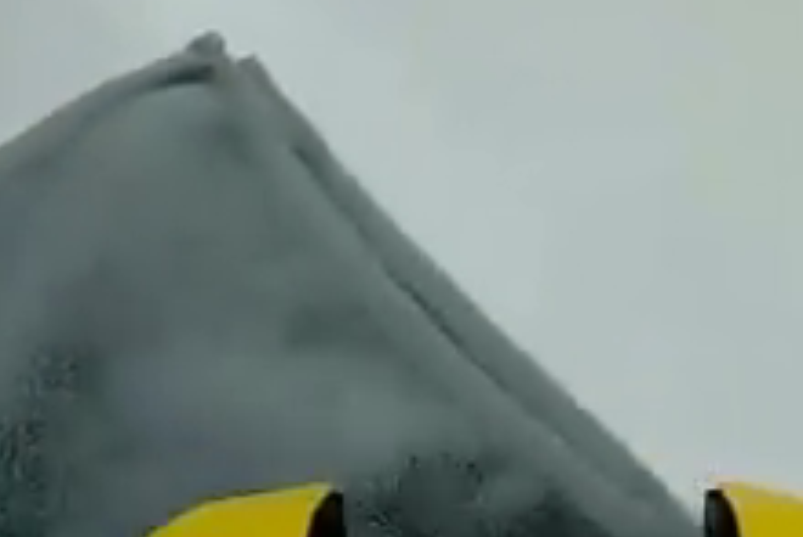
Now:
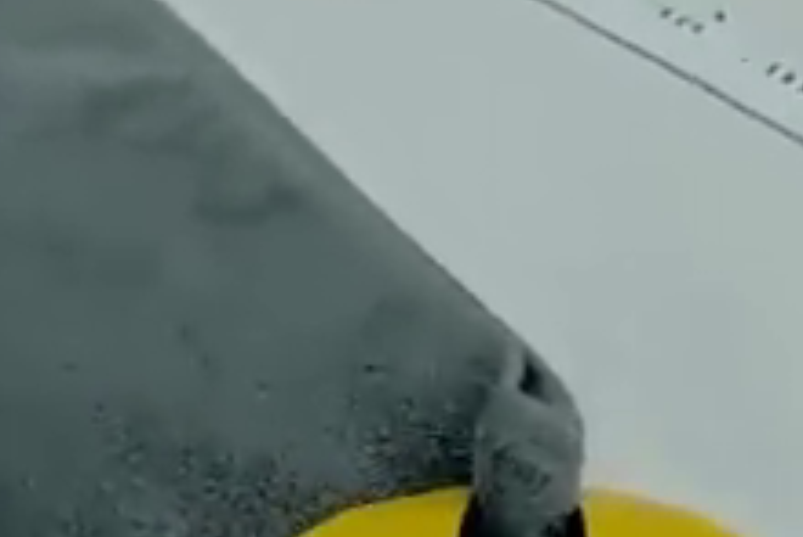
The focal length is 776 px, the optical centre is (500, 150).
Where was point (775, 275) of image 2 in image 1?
out of view
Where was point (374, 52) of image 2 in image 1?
out of view
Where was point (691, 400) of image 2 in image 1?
out of view
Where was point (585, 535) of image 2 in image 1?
on the gripper
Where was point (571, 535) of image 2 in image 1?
on the gripper
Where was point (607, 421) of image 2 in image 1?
out of view
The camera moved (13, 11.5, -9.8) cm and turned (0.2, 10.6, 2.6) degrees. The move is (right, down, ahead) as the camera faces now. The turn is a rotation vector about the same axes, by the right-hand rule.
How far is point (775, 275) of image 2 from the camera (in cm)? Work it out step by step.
Match in image 1: out of view, so can't triangulate
Estimated depth ≈ 16.8 cm
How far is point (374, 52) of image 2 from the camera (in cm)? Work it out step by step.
Match in image 1: out of view, so can't triangulate
Estimated depth ≈ 22.7 cm
